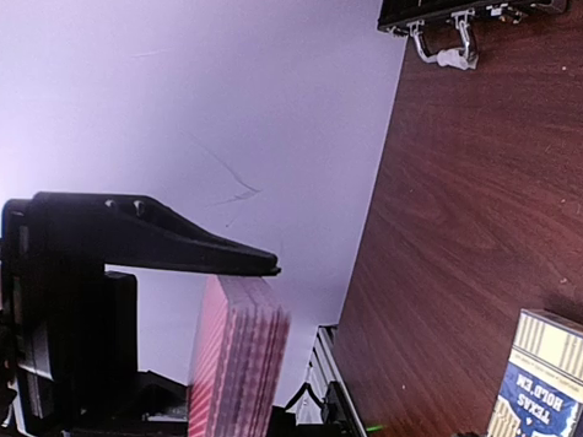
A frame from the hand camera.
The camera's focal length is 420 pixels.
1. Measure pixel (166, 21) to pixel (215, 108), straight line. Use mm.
~134 mm
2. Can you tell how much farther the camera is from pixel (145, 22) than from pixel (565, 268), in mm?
~258 mm
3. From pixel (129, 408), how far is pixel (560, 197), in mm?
~267 mm
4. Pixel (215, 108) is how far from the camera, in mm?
~524 mm
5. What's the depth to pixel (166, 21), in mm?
~477 mm
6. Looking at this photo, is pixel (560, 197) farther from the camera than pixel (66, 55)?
Nope
